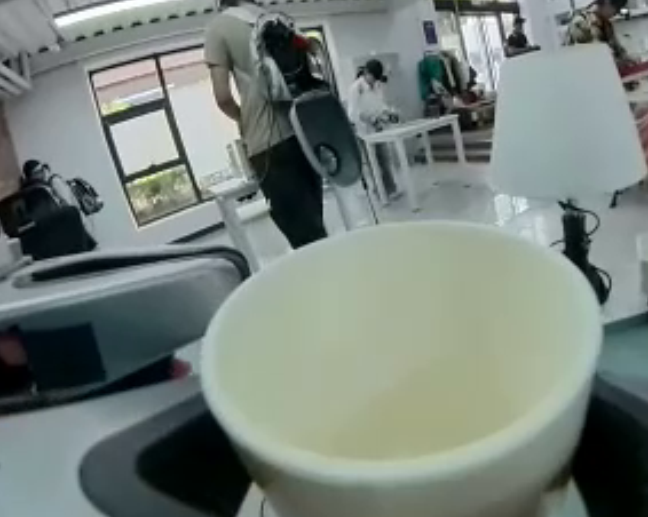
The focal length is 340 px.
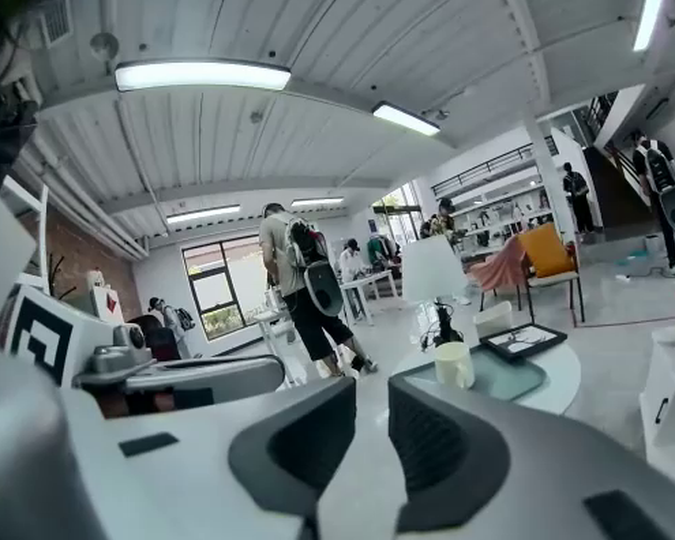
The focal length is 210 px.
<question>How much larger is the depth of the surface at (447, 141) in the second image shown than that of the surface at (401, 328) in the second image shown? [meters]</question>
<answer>The distance from the camera to the surface at (447, 141) in the second image shown exceeds that to the surface at (401, 328) in the second image shown by 0.40 meters.</answer>
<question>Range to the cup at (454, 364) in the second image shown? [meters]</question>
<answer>Measured from the camera, the cup at (454, 364) in the second image shown is 0.36 meters away.</answer>
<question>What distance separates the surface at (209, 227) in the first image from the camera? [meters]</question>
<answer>The surface at (209, 227) in the first image has a depth from the camera of 4.56 meters.</answer>
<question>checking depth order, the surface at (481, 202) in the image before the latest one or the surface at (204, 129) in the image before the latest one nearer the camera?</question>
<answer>Between the surface at (204, 129) in the image before the latest one and the surface at (481, 202) in the image before the latest one, the nearer to the camera turns out to be the surface at (481, 202) in the image before the latest one.</answer>
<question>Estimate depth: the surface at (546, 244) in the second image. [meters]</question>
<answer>Looking through the camera, the surface at (546, 244) in the second image is about 1.24 meters away.</answer>
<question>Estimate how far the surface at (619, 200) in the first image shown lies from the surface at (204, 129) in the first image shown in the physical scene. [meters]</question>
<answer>Taking depth into account, the surface at (204, 129) in the first image shown and the surface at (619, 200) in the first image shown are 4.66 meters apart.</answer>
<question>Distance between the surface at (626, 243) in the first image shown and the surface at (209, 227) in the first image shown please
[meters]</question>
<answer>The estimated distance from the surface at (209, 227) in the first image shown to the surface at (626, 243) in the first image shown is 4.44 meters.</answer>
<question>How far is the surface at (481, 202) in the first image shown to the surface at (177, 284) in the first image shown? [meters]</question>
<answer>The real-world distance between the surface at (481, 202) in the first image shown and the surface at (177, 284) in the first image shown is approximately 2.99 meters.</answer>
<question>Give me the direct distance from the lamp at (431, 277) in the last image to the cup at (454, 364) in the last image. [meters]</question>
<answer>distance from the lamp at (431, 277) in the last image to the cup at (454, 364) in the last image is roughly 0.24 meters</answer>
